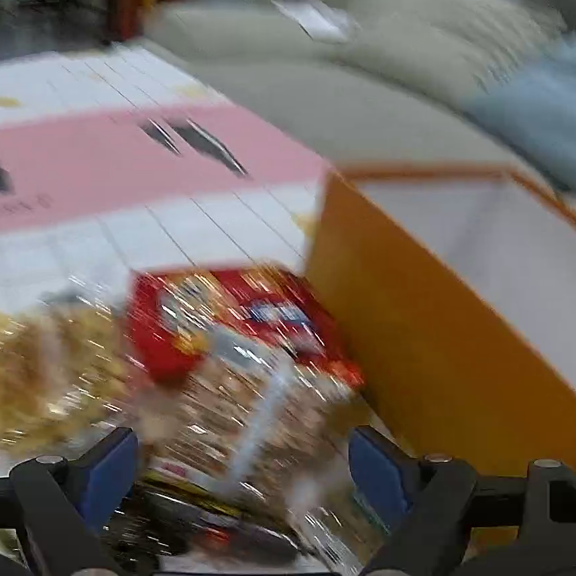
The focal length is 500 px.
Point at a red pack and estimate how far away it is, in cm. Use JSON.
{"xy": [264, 303], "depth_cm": 27.8}
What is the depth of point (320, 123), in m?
0.69
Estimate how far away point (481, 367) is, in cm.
22.2
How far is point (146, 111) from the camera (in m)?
0.64
